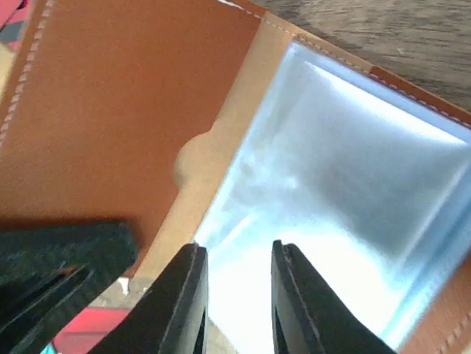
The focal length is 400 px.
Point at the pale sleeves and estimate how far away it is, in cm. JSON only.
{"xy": [346, 205], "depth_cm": 11.8}
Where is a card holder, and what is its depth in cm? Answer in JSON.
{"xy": [110, 113], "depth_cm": 11.1}
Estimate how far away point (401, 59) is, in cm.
11.4
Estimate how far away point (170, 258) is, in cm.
15.0
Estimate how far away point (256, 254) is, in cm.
13.5
